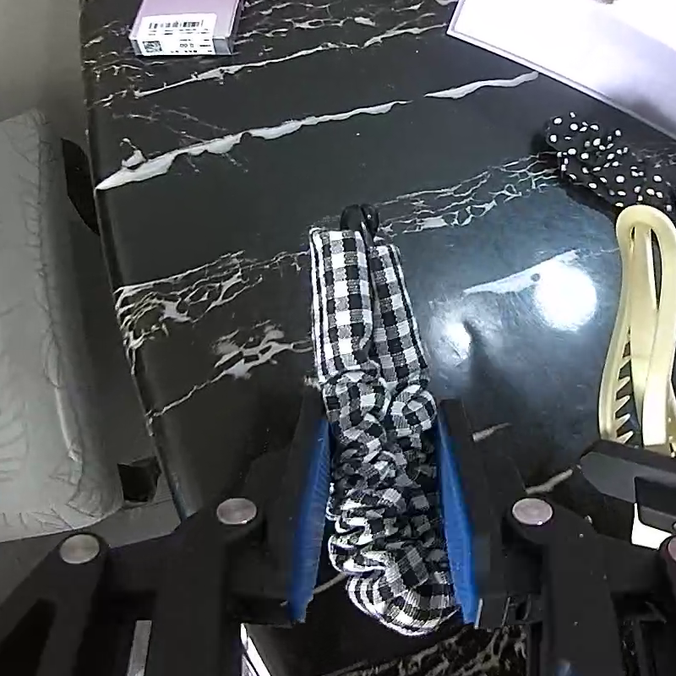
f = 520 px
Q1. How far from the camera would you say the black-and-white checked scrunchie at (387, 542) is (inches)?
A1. 3.9 in

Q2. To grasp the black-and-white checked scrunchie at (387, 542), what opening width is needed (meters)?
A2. 0.022 m

